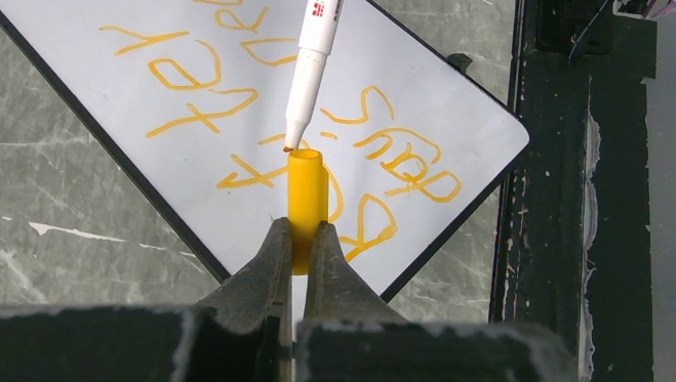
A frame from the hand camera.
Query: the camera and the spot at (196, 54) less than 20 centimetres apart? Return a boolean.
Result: false
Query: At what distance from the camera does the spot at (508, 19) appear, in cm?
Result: 45.3
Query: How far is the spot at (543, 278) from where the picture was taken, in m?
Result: 0.378
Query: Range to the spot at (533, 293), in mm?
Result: 376
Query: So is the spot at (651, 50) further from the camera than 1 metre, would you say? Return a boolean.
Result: false
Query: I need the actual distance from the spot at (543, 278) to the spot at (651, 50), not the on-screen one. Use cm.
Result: 25.4
